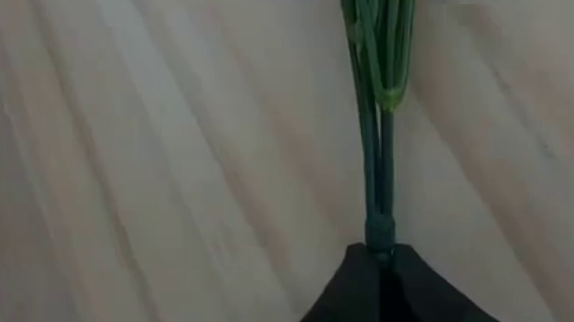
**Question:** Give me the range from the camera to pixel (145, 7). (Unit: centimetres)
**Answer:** Close to 15.3 centimetres.

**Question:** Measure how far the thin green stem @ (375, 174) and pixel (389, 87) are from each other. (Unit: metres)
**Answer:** About 0.022 metres.

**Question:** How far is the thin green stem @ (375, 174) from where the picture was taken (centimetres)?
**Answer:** Close to 11.0 centimetres.

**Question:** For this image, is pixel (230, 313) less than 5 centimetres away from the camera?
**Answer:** no

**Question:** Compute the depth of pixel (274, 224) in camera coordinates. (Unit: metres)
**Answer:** That's 0.122 metres.

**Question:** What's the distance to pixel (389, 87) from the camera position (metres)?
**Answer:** Pixel (389, 87) sits about 0.109 metres away.

